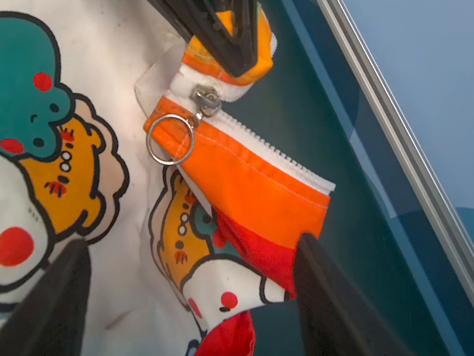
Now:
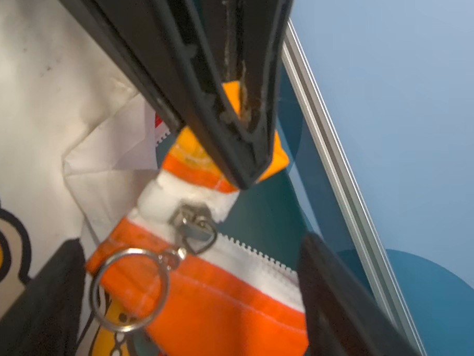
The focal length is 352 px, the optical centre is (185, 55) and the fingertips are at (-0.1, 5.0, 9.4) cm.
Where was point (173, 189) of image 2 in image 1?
[191, 76]
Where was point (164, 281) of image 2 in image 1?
[190, 135]
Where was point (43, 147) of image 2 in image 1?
[120, 78]
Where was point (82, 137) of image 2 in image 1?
[145, 71]
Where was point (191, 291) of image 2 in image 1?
[210, 146]
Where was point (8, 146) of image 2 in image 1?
[97, 76]
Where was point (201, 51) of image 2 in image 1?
out of view
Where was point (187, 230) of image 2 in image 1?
[201, 101]
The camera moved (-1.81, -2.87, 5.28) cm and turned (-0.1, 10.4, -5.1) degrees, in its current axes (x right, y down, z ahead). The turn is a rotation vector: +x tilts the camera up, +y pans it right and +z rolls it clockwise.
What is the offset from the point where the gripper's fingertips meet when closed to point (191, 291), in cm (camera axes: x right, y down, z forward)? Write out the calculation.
Match in image 1: (210, 146)
Lens distortion: small
With the camera's turn undone = (210, 146) rotated by (0.1, -10.4, 5.1) degrees = (138, 145)
Disparity in y = 145 - 291 = -146 px
Pixels from centre = 145 - 55 = 90 px
Depth = (focal length × move down - pixels from centre × move ahead) / disparity = (352 × (-2.87) - 90 × 5.28) / (-146) = (-1010.24 - 475.2) / (-146) = -1485.44 / (-146) = 10.2 cm
Right of the camera ≈ 0.2 cm
Down from the camera ≈ 6.5 cm
From the fingertips = (right, down, depth) - fingertips = (0.2, 6.5, 10.2) - (-0.1, 5.0, 9.4) = (0.3, 1.5, 0.8) cm
If I closed now, would that point be between the fingertips? maybe
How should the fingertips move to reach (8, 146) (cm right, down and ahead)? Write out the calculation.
Match in image 1: (97, 76)
Lens distortion: small
With the camera's turn undone = (97, 76) rotated by (0.1, -10.4, 5.1) degrees = (24, 65)
Disparity in y = 65 - 146 = -81 px
Pixels from centre = 65 - 55 = 10 px
Depth = (focal length × move down - pixels from centre × move ahead) / disparity = (352 × (-2.87) - 10 × 5.28) / (-81) = (-1010.24 - 52.8) / (-81) = -1063.04 / (-81) = 13.1 cm
Right of the camera ≈ -6.6 cm
Down from the camera ≈ 3.2 cm
From the fingertips = (right, down, depth) - fingertips = (-6.6, 3.2, 13.1) - (-0.1, 5.0, 9.4) = (-6.5, -1.8, 3.7) cm
If I closed now, would that point be between the fingertips? no
